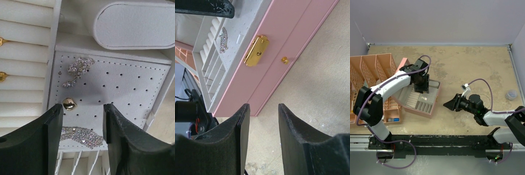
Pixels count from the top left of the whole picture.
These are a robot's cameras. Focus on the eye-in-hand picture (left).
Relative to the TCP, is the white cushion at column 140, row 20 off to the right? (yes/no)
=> yes
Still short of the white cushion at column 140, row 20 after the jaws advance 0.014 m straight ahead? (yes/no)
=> yes
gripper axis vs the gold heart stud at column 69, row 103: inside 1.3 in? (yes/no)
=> yes
